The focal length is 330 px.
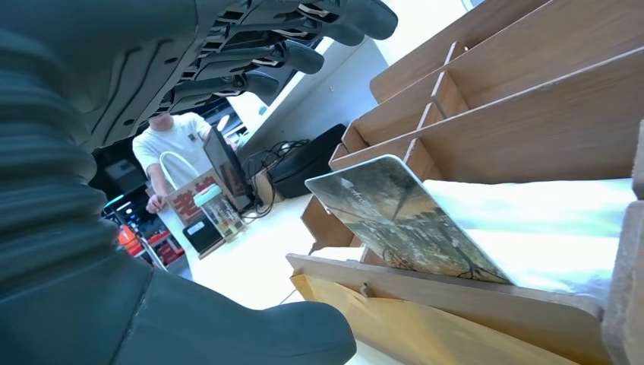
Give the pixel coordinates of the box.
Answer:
(494, 129)

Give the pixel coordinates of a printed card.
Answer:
(402, 221)

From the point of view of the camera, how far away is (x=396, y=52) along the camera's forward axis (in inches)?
18.62
